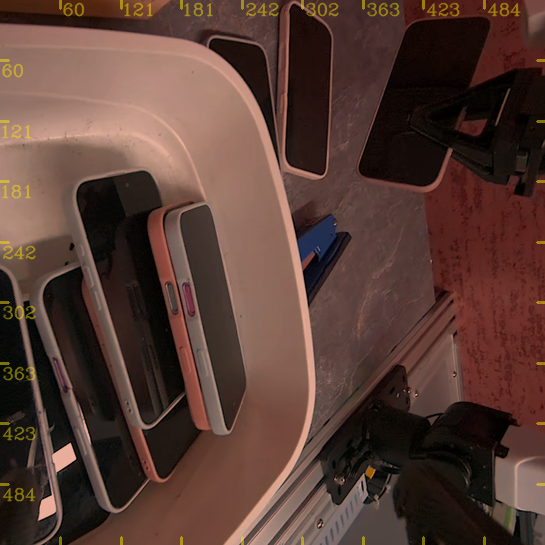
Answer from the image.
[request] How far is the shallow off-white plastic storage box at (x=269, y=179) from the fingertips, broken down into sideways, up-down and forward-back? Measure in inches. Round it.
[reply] About 1 in to the right, 1 in up and 8 in forward.
